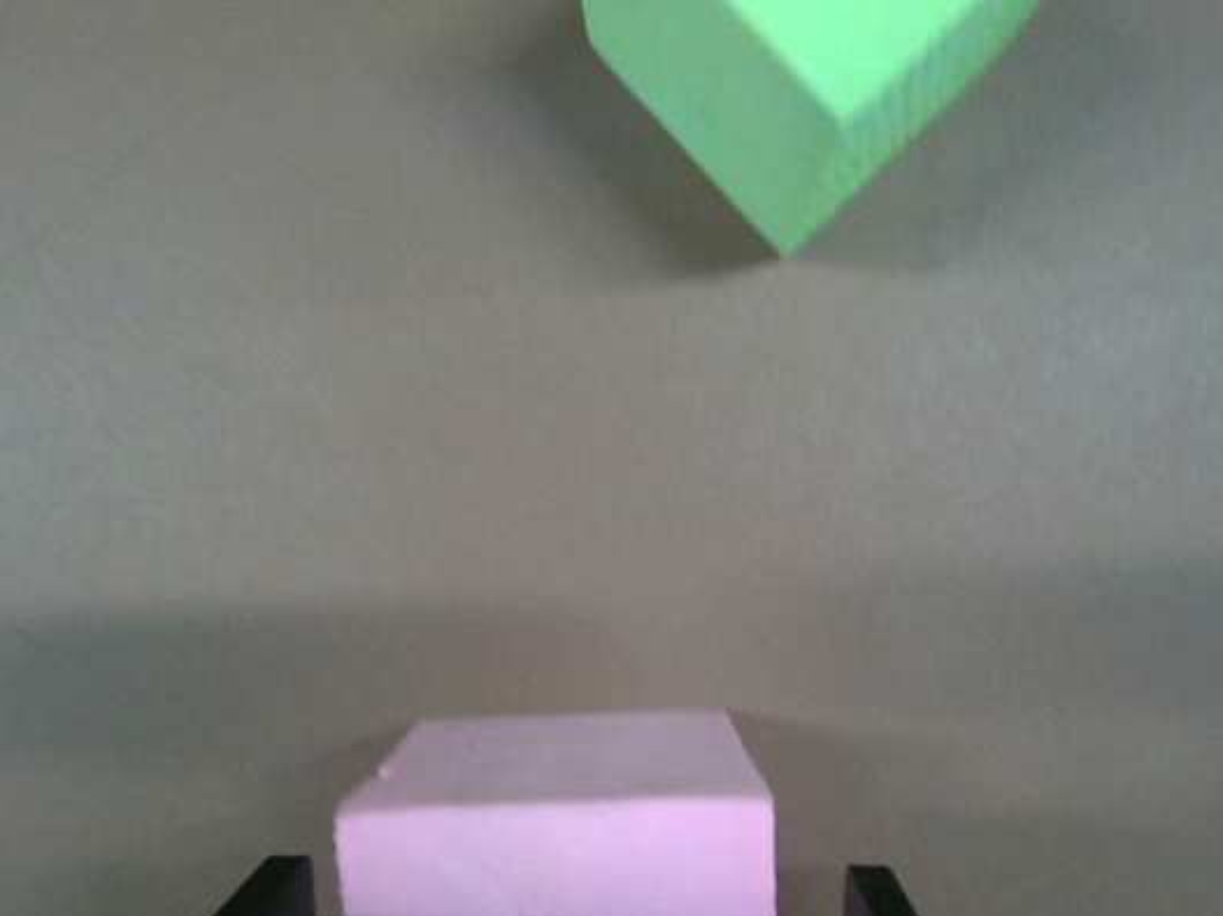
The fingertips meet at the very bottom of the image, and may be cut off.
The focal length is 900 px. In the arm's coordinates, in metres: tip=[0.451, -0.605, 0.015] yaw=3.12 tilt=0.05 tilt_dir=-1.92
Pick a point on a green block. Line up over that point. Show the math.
Green block: pixel (817, 96)
Going straight down, the gripper lands at: (580, 908)
Error right in the picture ≈ 0.036 m
Error up in the picture ≈ 0.127 m
Picture right, in the arm's axes = (cos(yaw), sin(yaw)) = (cos(3.12), sin(3.12)) = (-1.000, 0.022)
Picture up, in the arm's axes = (-sin(yaw), cos(yaw)) = (-0.022, -1.000)
Move = error right * picture right + error up * picture up = 0.036 * (-1.000, 0.022) + 0.127 * (-0.022, -1.000) = (-0.039, -0.126) m
Target = tip + move = (0.451, -0.605) + (-0.039, -0.126) = (0.412, -0.731) m
Distance to move = sqrt((-0.039)^2 + (-0.126)^2) = 0.132 m
Lined up before moving (within 0.02 m)? 0.132 >= 0.02, so no
